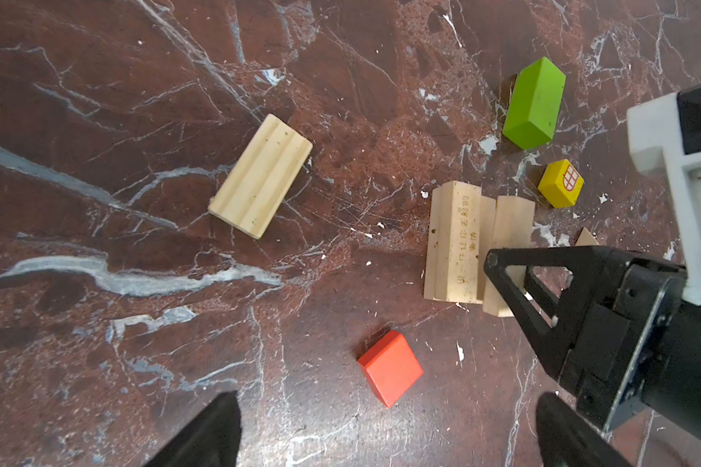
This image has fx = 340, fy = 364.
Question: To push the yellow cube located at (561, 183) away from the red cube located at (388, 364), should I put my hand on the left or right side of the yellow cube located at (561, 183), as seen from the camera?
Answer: Left.

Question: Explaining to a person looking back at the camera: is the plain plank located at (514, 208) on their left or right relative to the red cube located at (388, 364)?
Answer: Left.

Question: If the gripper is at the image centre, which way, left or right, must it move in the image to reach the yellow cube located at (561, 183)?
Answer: Right.

